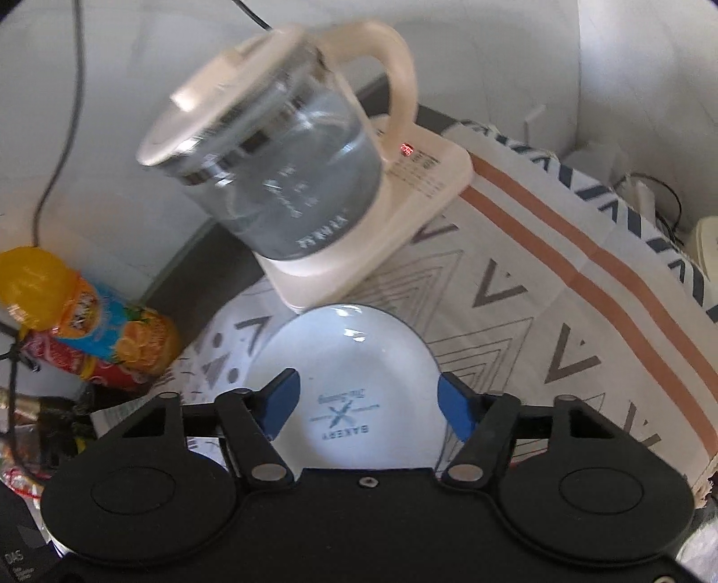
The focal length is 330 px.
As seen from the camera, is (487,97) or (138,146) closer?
(138,146)

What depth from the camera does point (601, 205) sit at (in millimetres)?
231

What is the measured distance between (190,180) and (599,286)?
303 millimetres

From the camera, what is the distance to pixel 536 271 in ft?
0.778

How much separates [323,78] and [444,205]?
152 millimetres

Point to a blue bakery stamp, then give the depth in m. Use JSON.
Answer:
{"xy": [342, 414], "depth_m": 0.255}

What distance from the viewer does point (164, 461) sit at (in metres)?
0.053

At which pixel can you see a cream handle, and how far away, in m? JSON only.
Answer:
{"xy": [402, 76], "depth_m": 0.225}

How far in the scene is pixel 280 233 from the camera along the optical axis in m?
0.242

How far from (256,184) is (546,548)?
0.226m

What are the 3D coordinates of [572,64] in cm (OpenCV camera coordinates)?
(46.9, -53.9, 51.4)

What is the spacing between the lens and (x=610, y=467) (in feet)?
0.160

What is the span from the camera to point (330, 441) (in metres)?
0.249

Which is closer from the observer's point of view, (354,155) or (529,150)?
(354,155)

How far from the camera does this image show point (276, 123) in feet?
0.590

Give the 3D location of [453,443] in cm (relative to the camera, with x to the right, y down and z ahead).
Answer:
(6.0, 10.0, 21.4)

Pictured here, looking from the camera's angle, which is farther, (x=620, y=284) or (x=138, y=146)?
(x=138, y=146)

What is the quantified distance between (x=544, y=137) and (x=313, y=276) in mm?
677

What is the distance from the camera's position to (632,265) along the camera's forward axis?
0.201 metres
